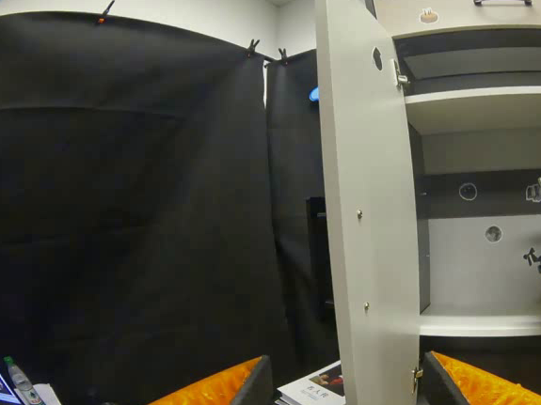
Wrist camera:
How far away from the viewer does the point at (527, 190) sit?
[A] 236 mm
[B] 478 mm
[B]
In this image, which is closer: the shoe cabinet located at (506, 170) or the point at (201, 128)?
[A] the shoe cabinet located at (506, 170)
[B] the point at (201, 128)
[A]
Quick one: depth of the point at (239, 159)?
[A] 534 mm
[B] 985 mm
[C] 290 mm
[B]
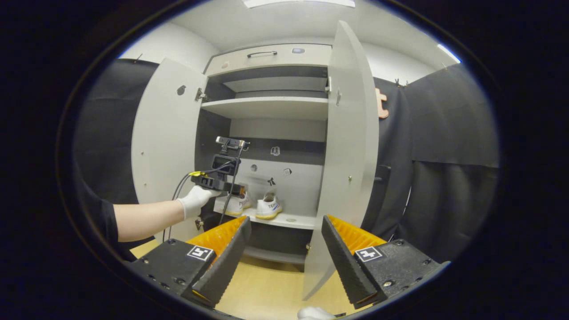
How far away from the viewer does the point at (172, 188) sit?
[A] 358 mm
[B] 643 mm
[A]
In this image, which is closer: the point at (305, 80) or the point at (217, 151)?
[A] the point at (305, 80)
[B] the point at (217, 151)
[A]
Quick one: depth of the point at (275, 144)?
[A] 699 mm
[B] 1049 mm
[A]
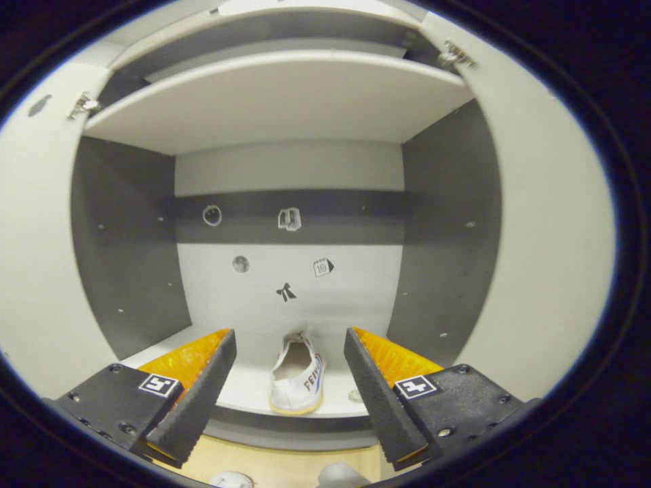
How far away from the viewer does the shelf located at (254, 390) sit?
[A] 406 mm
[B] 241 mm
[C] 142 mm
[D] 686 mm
[B]
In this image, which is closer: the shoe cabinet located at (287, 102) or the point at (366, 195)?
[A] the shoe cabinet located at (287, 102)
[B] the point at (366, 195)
[A]
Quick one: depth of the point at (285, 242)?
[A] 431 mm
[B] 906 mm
[A]
